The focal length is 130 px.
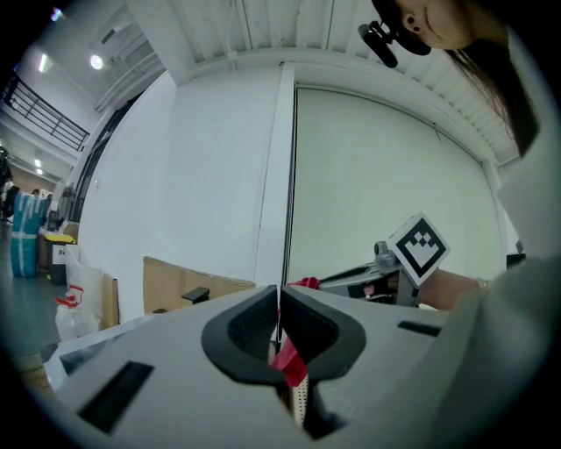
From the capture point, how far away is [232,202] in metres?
0.537

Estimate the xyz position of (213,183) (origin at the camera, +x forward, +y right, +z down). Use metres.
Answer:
(0.562, -0.303, -0.180)

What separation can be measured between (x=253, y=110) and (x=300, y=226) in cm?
76.4

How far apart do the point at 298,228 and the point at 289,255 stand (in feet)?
0.491

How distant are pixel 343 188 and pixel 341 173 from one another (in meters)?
0.109

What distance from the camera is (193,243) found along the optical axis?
20.04 inches

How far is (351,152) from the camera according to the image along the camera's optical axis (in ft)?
2.532

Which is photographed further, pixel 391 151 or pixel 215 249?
pixel 391 151

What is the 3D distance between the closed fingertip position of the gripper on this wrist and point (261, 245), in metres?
0.370

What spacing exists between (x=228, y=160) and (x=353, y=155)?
78.7 cm

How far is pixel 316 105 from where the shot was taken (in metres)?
0.883

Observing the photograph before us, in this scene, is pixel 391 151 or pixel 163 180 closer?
pixel 163 180

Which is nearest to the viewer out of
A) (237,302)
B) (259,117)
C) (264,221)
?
(237,302)

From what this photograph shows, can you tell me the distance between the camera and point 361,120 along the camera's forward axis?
32.91 inches

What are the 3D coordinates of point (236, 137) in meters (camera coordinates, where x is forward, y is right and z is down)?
(0.615, -0.227, -0.455)

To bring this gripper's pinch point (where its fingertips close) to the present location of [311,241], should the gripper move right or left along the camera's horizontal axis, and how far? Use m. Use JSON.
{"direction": "right", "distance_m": 0.163}

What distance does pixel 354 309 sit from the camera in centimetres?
6.2

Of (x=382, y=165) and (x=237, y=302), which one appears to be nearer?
(x=237, y=302)

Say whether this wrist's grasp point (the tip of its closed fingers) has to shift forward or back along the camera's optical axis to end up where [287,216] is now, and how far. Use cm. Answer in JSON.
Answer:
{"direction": "forward", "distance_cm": 38.9}

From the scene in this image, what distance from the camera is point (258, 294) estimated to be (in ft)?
0.293

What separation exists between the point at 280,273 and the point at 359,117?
1.332 m

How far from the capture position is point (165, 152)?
0.640m

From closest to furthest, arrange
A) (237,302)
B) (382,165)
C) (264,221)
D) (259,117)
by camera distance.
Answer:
(237,302)
(264,221)
(259,117)
(382,165)

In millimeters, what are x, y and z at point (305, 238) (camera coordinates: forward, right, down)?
(677, 139, 87)

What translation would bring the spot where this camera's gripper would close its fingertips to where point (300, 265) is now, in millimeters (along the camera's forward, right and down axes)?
(542, 102, 167)

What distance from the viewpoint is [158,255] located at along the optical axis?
0.504 m

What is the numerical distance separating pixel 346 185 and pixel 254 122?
649mm
